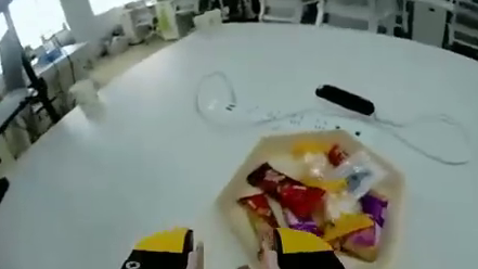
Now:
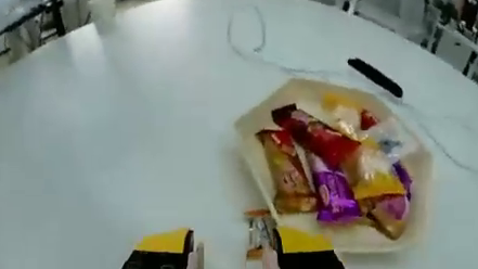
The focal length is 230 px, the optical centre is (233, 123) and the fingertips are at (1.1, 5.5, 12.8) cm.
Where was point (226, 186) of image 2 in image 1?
[221, 249]
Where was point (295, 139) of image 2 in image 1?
[271, 197]
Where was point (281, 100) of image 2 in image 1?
[254, 162]
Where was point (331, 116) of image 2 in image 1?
[300, 166]
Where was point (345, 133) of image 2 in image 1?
[312, 182]
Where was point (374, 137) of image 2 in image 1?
[343, 173]
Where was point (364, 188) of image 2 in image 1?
[332, 230]
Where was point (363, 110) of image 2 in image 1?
[333, 146]
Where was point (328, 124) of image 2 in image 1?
[296, 177]
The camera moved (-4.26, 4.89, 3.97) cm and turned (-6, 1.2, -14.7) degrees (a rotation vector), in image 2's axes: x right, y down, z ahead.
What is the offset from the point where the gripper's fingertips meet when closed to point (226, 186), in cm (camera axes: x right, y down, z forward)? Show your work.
Same point in image 1: (221, 249)
Lens distortion: too large to triangulate
Estimated depth ~ 18.9 cm
Right of the camera = (x - centre x) * depth / focal length = (226 - 233) * 18.9 / 230 = -0.6 cm
Down from the camera = (y - centre y) * depth / focal length = (186 - 123) * 18.9 / 230 = 5.2 cm
Offset = (right, down, depth) - fingertips = (-0.6, 5.2, 18.9) - (1.1, 5.5, 12.8) = (-1.7, -0.3, 6.1) cm
Would the fingertips close on that exact spot? no
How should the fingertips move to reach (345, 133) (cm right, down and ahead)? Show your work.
Same point in image 1: (312, 182)
Lens distortion: too large to triangulate
Estimated depth ~ 21.1 cm
Right of the camera ~ 11.1 cm
Down from the camera ~ 1.1 cm
Offset = (right, down, depth) - fingertips = (11.1, 1.1, 21.1) - (1.1, 5.5, 12.8) = (10.0, -4.4, 8.3) cm
Would the fingertips close on that exact spot? no
